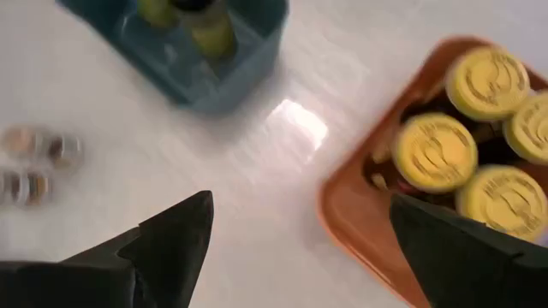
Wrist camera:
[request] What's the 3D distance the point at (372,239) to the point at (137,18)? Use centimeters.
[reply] 36.3 centimeters
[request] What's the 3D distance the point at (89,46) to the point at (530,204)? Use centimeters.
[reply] 45.4 centimeters
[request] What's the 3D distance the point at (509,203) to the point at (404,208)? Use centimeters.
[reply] 12.9 centimeters
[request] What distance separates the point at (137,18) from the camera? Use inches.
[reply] 12.8 inches
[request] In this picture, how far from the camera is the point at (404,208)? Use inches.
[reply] 3.8 inches
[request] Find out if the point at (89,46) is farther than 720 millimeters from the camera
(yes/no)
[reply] no
